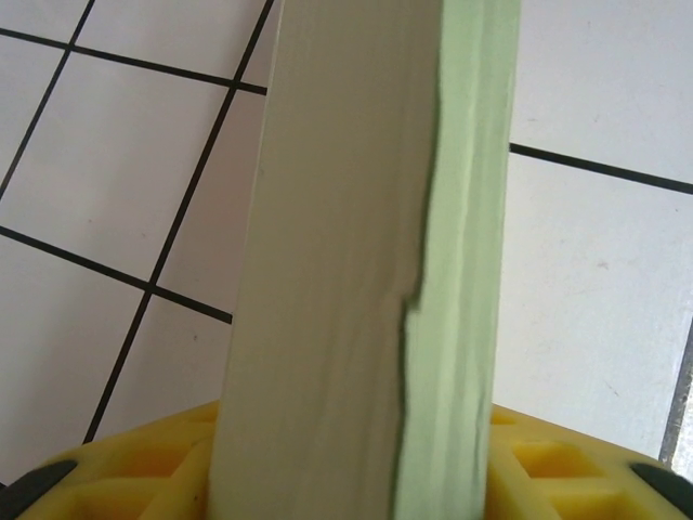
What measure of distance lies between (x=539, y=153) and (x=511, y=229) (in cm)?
3.2

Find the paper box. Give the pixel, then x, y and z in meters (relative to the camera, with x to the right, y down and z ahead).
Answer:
(347, 217), at (0.000, -0.007, 0.063)

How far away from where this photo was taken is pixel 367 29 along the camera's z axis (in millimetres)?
68

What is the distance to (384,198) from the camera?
6.2 cm

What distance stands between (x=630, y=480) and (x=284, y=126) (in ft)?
0.243

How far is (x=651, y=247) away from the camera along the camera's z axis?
0.494 feet

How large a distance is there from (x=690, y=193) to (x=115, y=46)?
26.3 centimetres

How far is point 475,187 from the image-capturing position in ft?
0.214

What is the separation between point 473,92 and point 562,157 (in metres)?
0.116

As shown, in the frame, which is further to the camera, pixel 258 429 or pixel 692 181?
pixel 692 181

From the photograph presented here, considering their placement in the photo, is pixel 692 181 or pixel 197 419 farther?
pixel 692 181

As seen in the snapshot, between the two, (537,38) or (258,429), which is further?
(537,38)

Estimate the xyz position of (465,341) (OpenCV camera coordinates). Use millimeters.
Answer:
(17, 11, 62)

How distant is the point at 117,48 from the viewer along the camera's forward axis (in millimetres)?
215

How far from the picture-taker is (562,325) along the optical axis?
15.1 cm

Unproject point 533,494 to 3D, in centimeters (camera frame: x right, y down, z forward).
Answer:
(2.5, 3.1, 5.7)

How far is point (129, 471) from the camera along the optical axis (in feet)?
0.228

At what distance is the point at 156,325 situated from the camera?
0.181 meters
